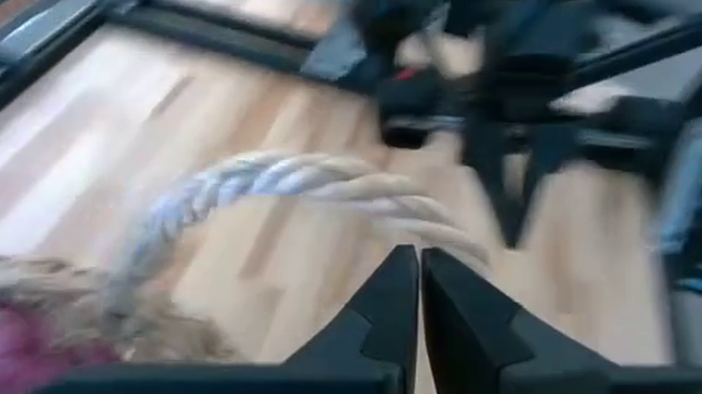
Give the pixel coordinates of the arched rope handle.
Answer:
(440, 230)

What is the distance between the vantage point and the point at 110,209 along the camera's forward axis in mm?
491

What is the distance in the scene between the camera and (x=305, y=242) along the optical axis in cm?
48.8

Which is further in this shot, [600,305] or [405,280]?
[600,305]

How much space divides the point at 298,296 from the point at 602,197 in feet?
1.27

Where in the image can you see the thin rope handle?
[299,185]

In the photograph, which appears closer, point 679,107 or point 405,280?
point 405,280

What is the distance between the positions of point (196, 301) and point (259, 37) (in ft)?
1.29

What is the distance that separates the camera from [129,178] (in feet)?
1.70

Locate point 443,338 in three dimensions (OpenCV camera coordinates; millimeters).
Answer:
(16, 25, 83)

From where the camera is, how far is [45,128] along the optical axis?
1.787 feet

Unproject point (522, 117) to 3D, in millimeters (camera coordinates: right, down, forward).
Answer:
(109, -51, 299)

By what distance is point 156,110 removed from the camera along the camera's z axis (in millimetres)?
587

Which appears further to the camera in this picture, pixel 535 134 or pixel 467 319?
pixel 535 134

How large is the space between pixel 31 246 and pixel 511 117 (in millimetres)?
434

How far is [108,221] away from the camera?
0.48m

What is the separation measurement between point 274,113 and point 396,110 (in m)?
0.32

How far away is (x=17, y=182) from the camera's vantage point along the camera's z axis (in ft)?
1.62

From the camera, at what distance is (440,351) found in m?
0.09
